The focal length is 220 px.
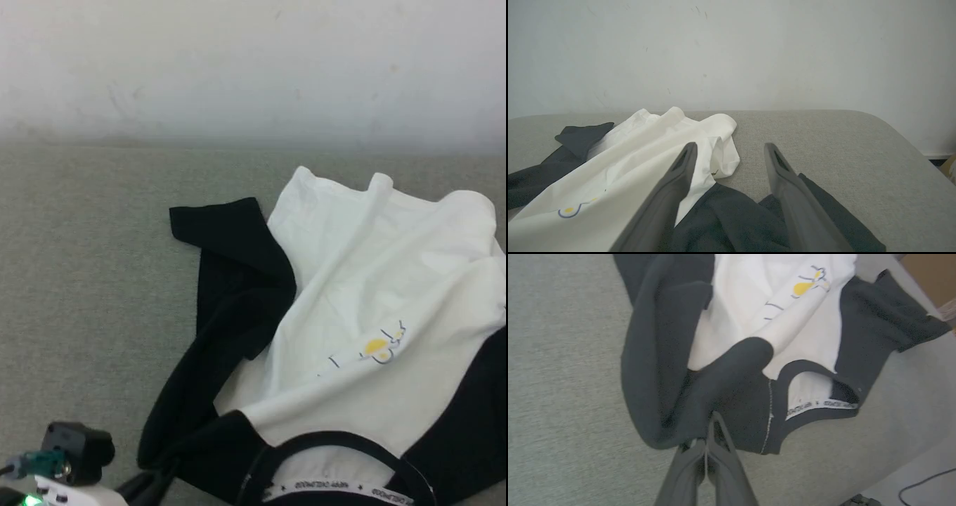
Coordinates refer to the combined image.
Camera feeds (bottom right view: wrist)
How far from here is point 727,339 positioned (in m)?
0.218

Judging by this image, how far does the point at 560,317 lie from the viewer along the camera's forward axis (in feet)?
0.587

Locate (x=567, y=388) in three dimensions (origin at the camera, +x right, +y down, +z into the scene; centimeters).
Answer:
(-12.6, 0.6, 16.0)

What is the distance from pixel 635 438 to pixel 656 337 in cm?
8.6

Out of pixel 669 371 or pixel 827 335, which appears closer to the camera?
pixel 669 371

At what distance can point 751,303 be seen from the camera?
10.15 inches

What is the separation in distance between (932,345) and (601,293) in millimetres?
486

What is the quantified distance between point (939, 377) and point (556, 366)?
1.619 feet

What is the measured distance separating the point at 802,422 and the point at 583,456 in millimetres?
194

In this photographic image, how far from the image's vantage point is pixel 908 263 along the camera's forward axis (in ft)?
3.058

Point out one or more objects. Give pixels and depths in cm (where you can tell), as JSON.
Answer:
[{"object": "cable", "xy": [938, 475]}, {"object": "cardboard box", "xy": [946, 264], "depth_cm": 83.5}]

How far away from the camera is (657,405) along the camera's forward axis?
0.159 meters

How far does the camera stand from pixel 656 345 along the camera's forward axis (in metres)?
0.187

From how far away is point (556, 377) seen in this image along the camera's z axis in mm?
160

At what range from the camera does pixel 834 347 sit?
28.5 cm

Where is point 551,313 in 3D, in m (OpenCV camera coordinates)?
(-0.155, -0.057, 0.178)

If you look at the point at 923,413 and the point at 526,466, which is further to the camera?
the point at 923,413

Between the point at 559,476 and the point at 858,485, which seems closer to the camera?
the point at 559,476
